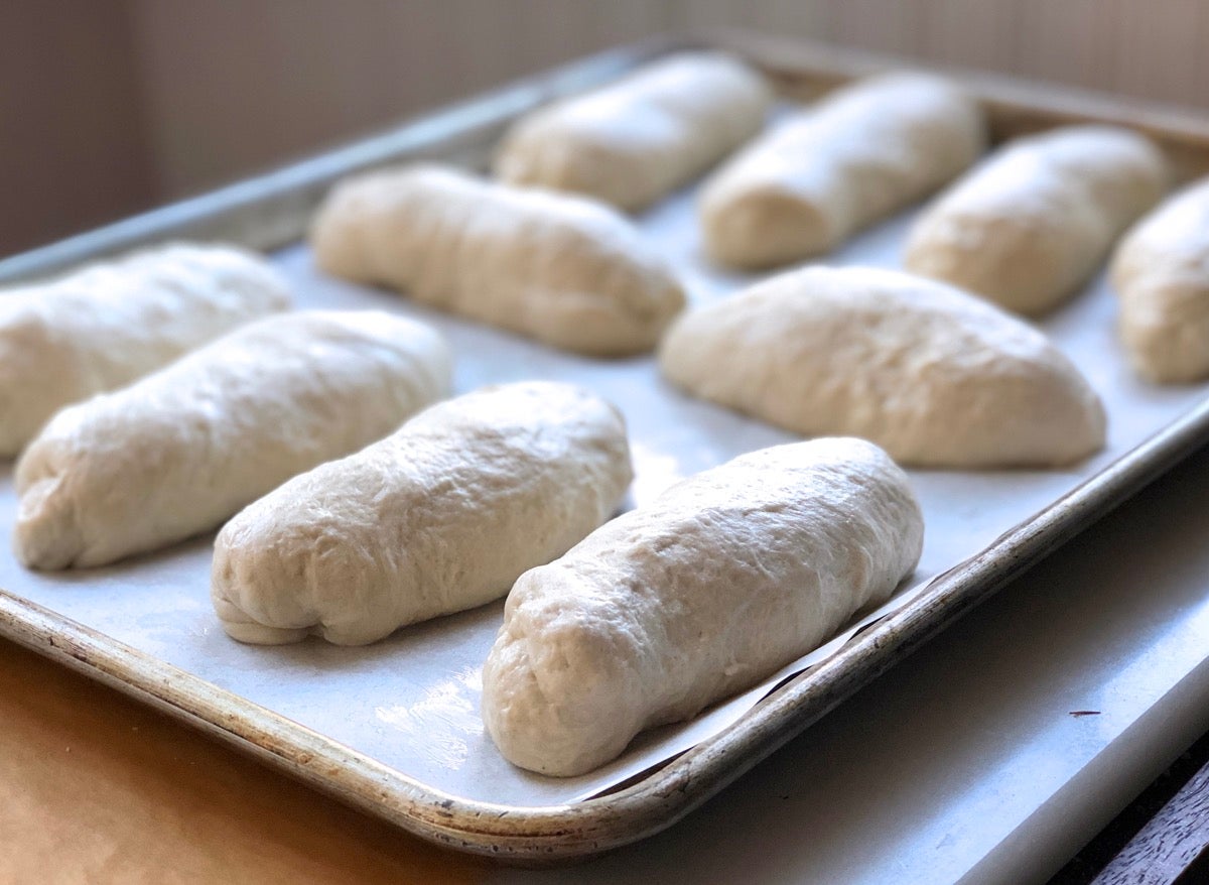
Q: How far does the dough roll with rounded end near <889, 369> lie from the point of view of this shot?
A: 62.0 centimeters
